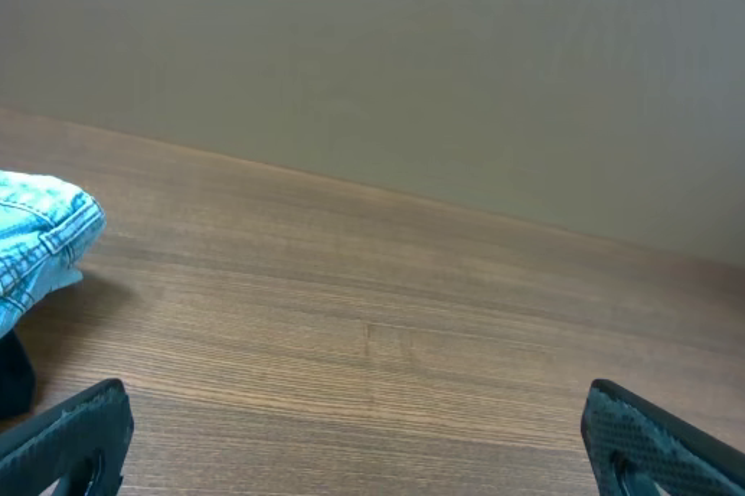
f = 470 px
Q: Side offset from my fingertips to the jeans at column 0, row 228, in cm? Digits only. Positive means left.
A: 20.1
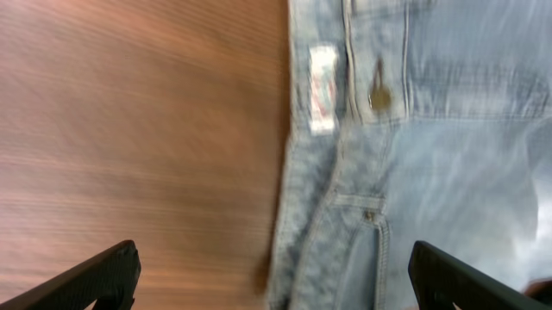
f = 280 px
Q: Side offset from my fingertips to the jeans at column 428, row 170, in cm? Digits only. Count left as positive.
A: -13.1
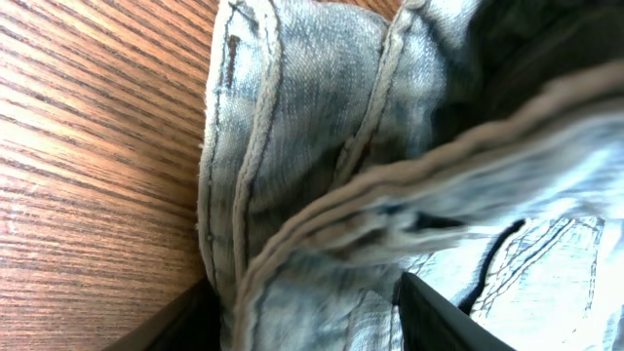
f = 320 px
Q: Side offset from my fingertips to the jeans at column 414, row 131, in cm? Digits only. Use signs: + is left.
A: -3.0
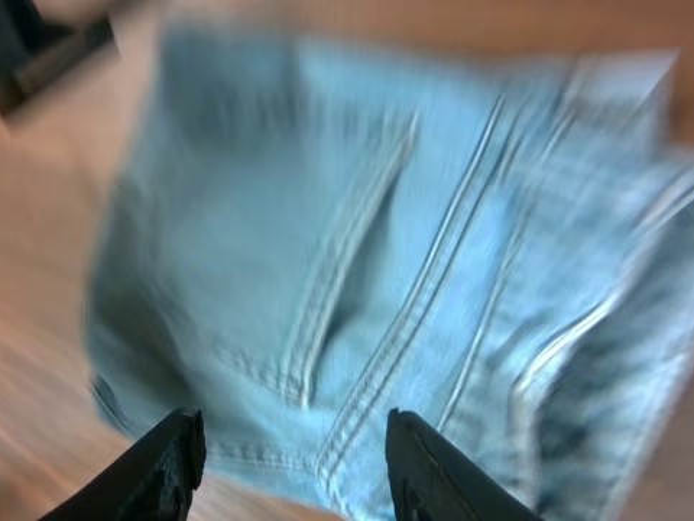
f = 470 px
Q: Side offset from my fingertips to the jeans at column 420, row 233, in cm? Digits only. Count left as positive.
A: -6.5
